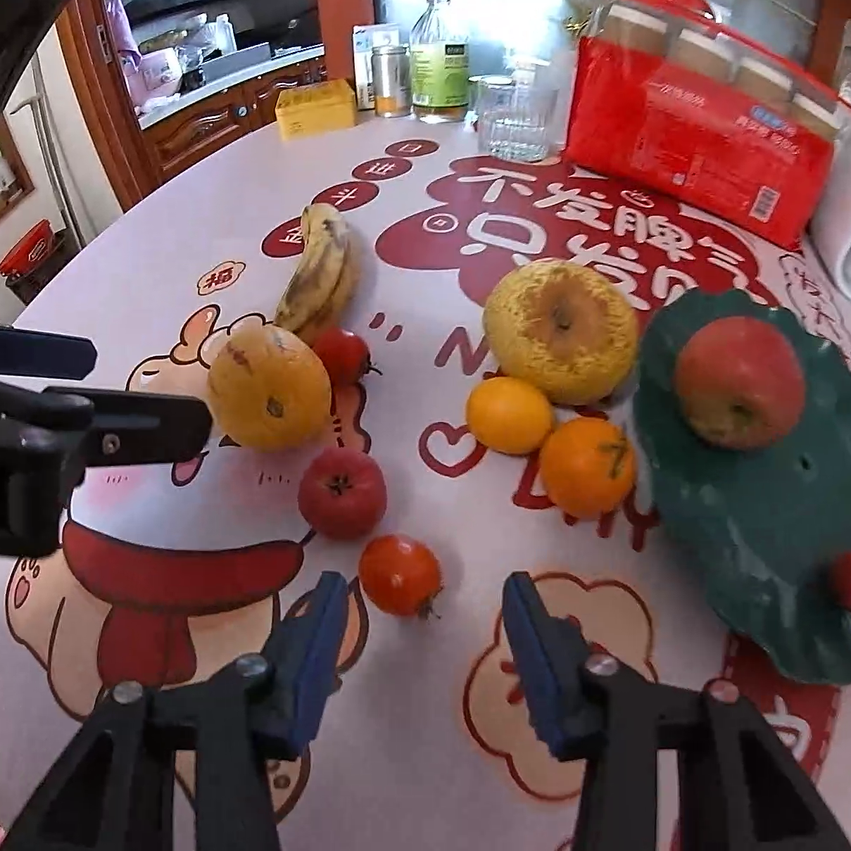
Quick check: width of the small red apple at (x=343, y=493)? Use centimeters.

3.3 cm.

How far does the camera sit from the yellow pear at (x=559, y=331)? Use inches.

6.4 in.

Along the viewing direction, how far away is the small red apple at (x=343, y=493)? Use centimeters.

15.0 cm.

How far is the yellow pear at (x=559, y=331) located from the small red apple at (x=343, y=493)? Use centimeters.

10.6 cm.

